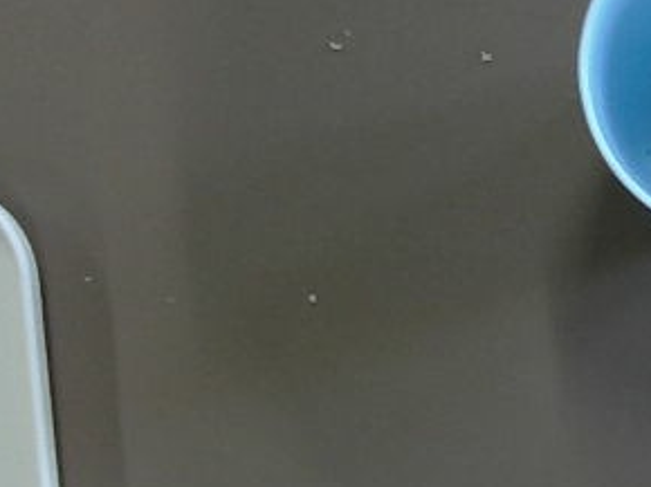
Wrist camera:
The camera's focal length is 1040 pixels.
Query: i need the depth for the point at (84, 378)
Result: 13.3 inches
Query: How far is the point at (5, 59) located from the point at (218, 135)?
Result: 3.0 inches
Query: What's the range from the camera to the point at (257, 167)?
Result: 12.8 inches
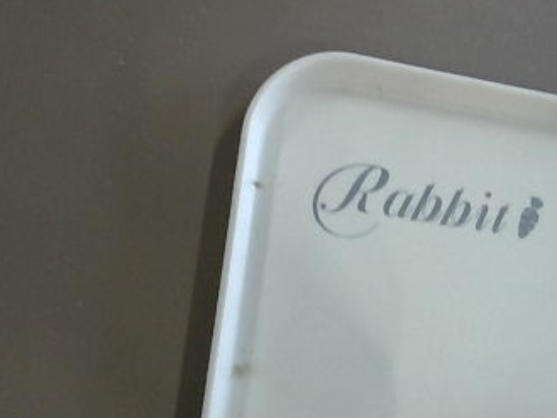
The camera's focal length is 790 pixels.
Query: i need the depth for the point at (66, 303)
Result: 10.4 inches
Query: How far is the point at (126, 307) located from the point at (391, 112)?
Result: 4.6 inches
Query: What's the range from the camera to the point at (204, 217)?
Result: 10.7 inches
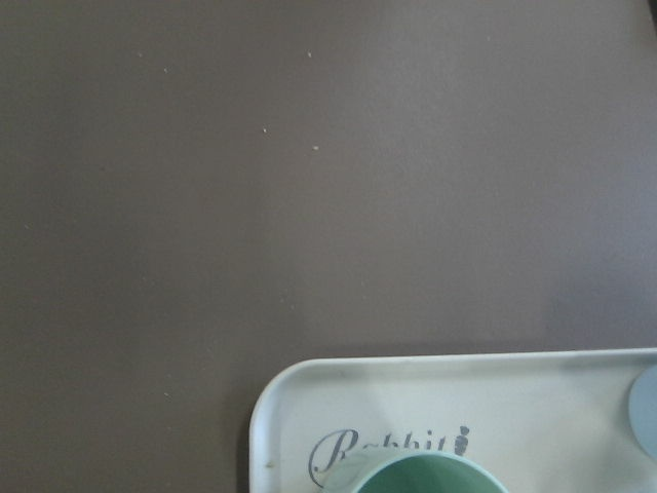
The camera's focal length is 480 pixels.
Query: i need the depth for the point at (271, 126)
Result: 11.2 inches
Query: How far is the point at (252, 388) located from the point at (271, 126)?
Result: 5.9 inches
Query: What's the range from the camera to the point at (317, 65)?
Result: 11.8 inches
